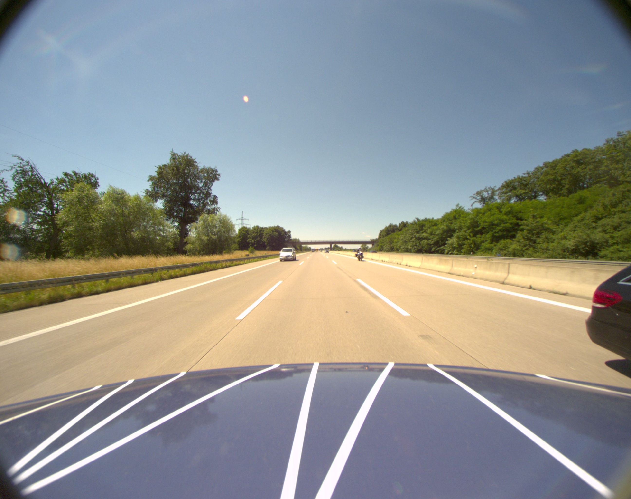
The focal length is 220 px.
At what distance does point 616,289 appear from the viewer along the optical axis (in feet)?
10.7

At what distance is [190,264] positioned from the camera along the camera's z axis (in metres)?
17.6

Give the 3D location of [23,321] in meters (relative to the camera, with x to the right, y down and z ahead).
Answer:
(-7.73, 1.82, 5.85)

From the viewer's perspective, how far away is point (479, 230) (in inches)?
1829

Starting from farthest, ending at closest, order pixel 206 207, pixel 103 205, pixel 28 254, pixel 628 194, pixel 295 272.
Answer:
pixel 206 207 → pixel 28 254 → pixel 628 194 → pixel 103 205 → pixel 295 272

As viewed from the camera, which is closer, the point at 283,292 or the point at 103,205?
the point at 283,292

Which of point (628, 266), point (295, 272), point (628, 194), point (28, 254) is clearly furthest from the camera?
point (28, 254)

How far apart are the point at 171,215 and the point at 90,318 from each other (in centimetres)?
4594

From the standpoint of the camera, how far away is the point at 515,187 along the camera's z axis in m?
77.6

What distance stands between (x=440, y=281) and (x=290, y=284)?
22.6 feet

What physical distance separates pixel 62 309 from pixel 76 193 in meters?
25.4

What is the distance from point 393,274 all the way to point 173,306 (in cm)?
1079

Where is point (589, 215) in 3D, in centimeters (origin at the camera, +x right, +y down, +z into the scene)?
(3418, -455, 2771)

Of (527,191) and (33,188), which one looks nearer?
(33,188)

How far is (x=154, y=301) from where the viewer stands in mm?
7686

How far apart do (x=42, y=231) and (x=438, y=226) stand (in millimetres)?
73933

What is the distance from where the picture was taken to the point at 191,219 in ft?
157

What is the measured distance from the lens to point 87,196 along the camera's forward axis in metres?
23.6

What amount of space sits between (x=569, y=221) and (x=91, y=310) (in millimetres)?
54745

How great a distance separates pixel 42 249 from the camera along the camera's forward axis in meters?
29.6

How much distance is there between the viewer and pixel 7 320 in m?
5.93

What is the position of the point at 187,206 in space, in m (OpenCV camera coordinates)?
(-26.48, -9.32, 45.48)

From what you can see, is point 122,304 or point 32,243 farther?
point 32,243
